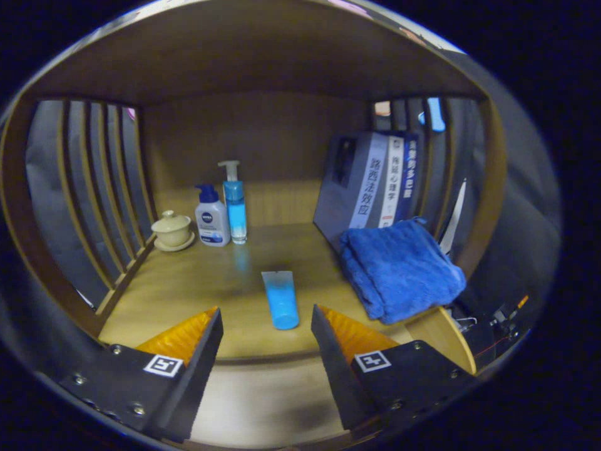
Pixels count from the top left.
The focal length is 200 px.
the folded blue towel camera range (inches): 10
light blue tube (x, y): (x=280, y=299)
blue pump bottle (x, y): (x=235, y=201)
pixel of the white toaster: White toaster not found.
